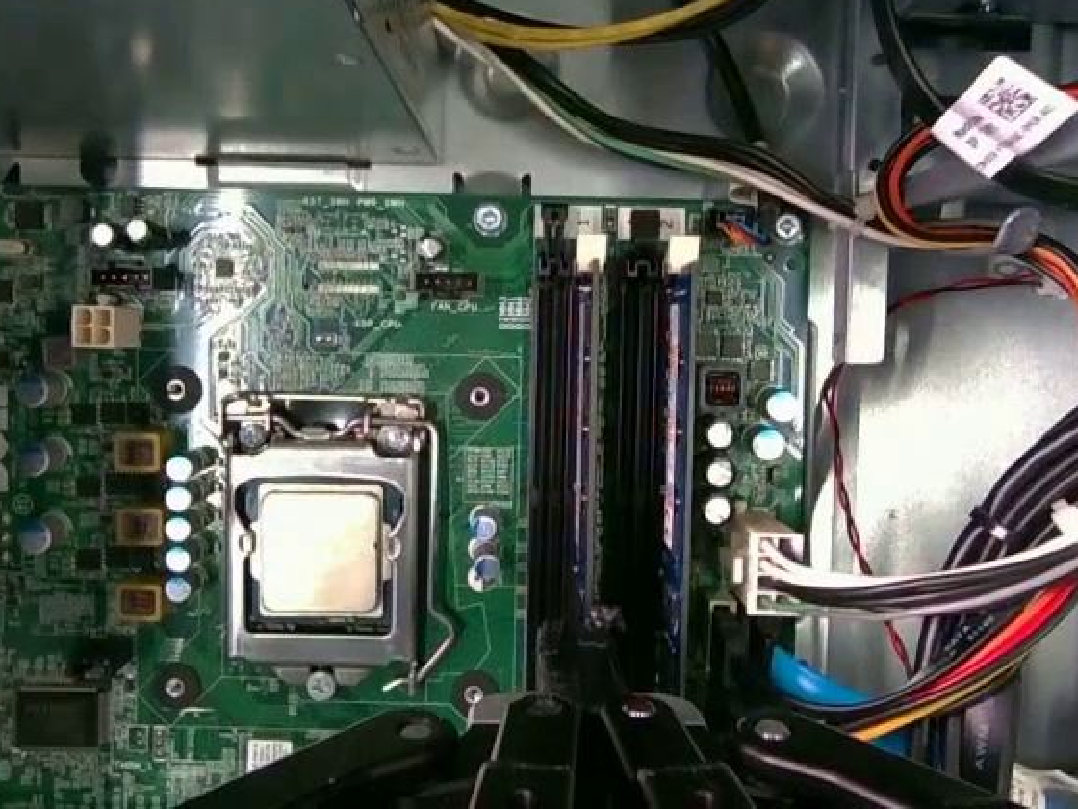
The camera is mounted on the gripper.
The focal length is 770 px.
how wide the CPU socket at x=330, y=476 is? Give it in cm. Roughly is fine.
5
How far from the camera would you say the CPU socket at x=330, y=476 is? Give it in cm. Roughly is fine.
18
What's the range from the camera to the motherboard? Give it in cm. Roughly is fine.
18
